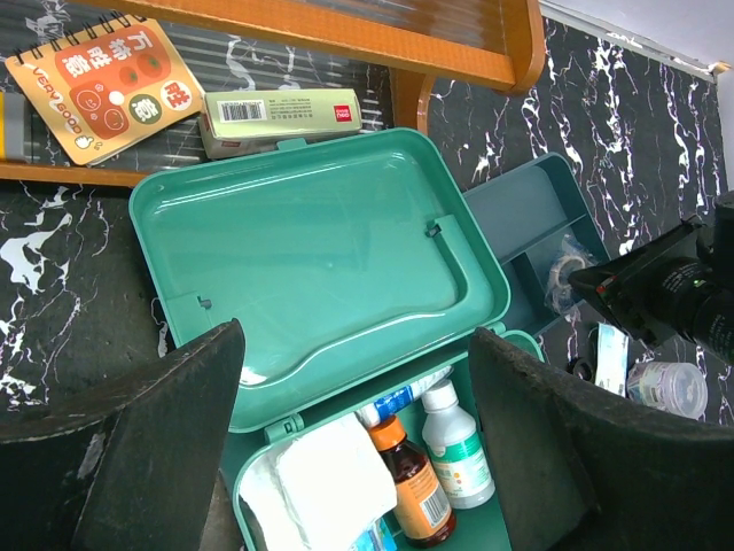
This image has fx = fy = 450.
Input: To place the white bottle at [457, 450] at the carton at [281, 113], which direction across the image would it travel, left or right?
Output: Left.
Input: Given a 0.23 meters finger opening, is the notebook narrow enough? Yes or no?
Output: Yes.
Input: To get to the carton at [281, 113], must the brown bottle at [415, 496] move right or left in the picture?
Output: Left.
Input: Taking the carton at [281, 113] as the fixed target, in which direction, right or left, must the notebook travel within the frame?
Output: Right.
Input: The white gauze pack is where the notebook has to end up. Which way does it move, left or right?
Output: Right.
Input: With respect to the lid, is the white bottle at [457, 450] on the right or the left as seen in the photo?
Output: Right.
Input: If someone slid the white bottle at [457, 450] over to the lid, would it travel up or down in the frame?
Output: Up.
